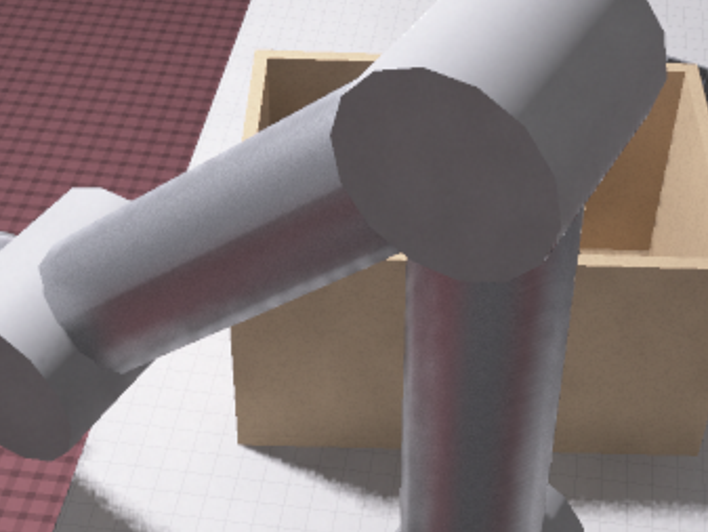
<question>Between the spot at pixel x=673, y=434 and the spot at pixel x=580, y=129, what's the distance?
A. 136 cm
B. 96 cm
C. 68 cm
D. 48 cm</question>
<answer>D.</answer>
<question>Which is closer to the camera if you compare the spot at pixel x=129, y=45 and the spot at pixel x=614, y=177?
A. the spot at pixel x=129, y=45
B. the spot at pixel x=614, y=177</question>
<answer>B.</answer>
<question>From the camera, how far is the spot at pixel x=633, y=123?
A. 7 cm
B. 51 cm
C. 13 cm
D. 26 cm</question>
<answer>B.</answer>
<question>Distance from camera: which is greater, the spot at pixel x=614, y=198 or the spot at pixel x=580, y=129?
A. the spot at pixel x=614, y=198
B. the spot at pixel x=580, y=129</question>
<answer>A.</answer>
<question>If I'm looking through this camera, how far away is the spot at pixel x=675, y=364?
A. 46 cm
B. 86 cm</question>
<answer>B.</answer>
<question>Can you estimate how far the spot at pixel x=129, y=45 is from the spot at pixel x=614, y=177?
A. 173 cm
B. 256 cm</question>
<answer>A.</answer>
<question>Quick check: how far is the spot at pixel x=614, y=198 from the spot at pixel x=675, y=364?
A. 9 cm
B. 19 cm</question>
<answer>B.</answer>
